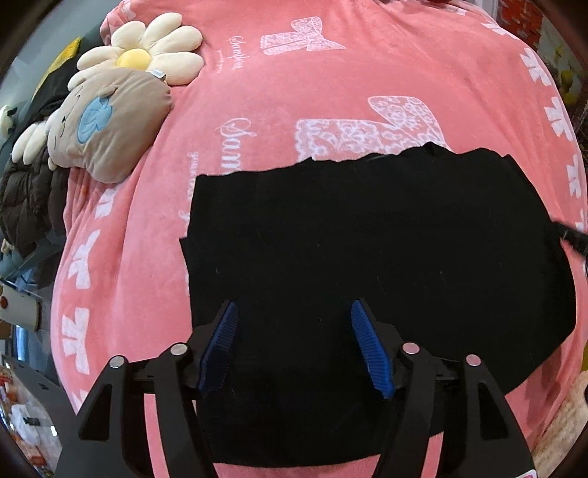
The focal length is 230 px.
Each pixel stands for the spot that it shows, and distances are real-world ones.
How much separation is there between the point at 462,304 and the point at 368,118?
236 millimetres

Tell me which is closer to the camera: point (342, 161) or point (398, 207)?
point (398, 207)

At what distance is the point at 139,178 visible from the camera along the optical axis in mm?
318

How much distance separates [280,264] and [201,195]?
4.36 inches

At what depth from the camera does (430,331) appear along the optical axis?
0.13m

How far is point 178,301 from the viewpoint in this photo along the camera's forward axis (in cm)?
18.7

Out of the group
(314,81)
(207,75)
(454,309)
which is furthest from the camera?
(207,75)

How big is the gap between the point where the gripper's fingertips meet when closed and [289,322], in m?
0.03

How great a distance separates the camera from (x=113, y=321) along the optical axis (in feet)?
0.73

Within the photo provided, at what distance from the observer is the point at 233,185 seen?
20.3 centimetres

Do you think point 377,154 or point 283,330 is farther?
point 377,154

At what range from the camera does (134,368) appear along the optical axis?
63 millimetres

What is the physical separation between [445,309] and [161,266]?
0.859 ft

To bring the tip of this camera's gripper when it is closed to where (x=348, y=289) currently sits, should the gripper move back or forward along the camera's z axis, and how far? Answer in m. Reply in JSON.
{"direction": "forward", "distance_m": 0.024}

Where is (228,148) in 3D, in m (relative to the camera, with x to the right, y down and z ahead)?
(-0.083, -0.122, 0.261)

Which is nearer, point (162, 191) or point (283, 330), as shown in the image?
point (283, 330)

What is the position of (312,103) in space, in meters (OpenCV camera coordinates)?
(0.025, -0.200, 0.274)

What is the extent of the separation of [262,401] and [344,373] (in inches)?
2.32

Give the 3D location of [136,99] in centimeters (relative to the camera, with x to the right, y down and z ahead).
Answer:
(-32.0, -29.6, 30.1)

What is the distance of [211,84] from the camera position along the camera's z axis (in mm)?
408

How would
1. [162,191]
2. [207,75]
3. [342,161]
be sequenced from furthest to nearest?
[207,75], [162,191], [342,161]

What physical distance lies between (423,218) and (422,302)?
68mm

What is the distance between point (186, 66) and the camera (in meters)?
0.47

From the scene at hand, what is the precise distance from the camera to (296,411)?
0.12m

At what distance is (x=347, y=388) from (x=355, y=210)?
0.433ft

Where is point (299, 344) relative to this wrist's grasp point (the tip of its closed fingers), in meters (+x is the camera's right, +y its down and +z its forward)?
(0.004, 0.032, 0.014)

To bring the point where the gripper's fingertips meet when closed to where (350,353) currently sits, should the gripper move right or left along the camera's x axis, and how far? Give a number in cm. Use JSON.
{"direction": "right", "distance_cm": 3.8}
